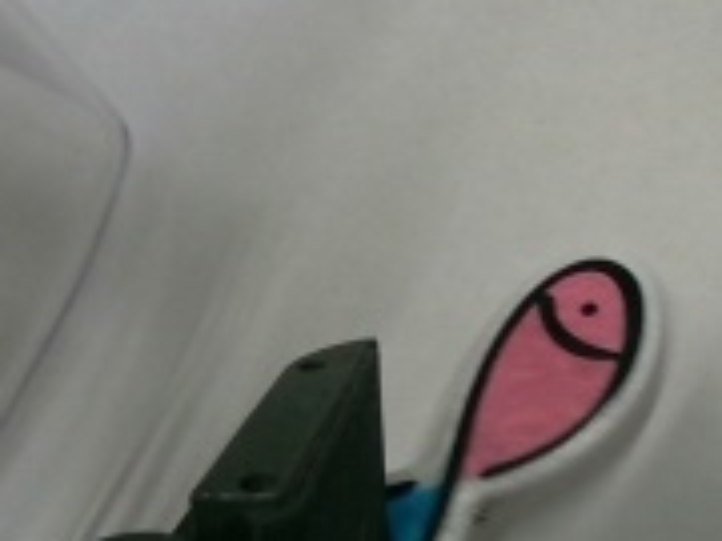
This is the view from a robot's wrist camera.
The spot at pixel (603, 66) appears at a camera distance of 136 millimetres.
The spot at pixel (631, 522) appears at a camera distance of 109 millimetres.
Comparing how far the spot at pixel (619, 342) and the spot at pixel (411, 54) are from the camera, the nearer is the spot at pixel (619, 342).
